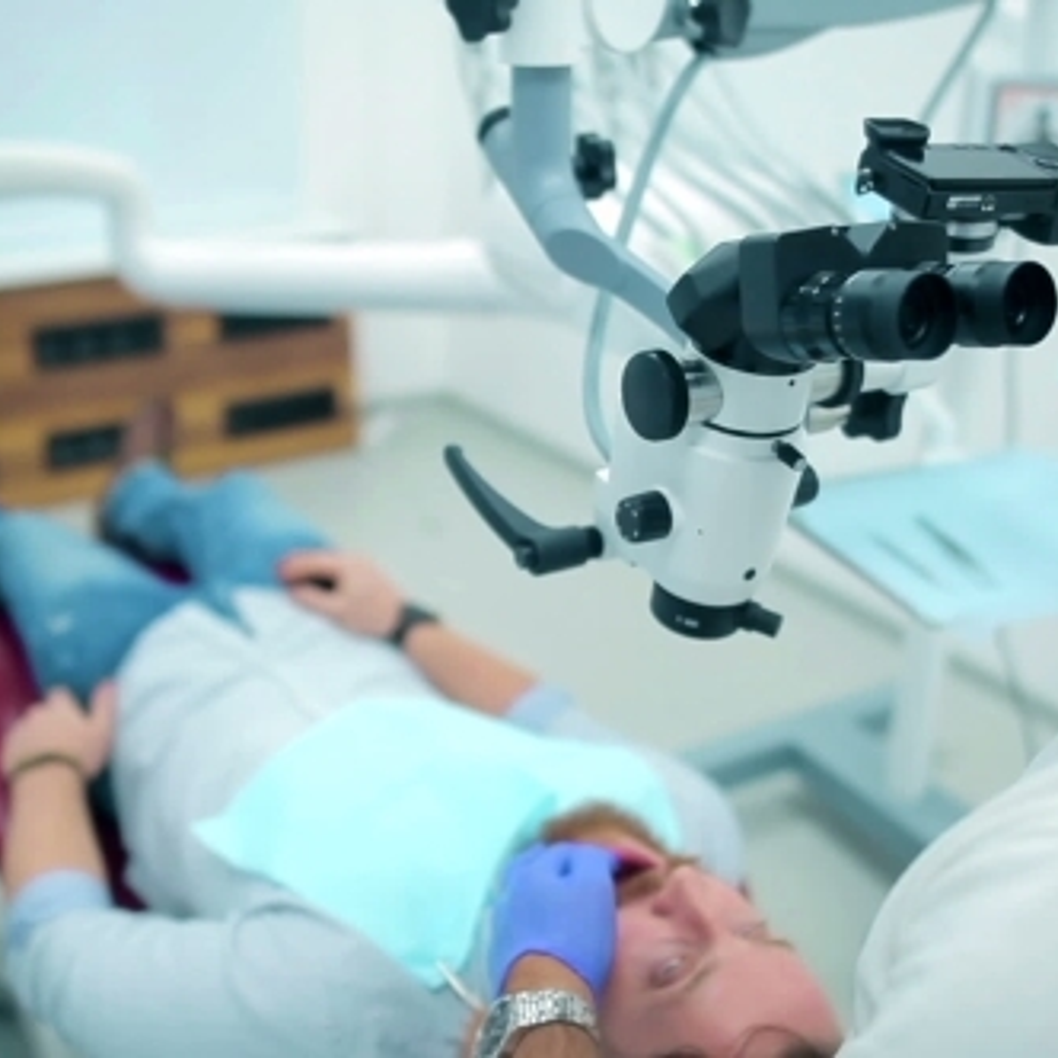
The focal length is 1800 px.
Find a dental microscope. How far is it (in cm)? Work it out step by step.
Position in the image: (785, 358)
Opposite edges: (524, 568), (1053, 148)
Size in the image = √((1053 - 524)² + (568 - 148)²) = 675 px
Actual size ≈ 33.3 cm
Depth = focal length · actual size / size in the image = 1800 · 33.3 / 675 = 88.8 cm
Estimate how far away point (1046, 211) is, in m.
0.900
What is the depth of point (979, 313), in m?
0.787
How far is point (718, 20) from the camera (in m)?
1.005
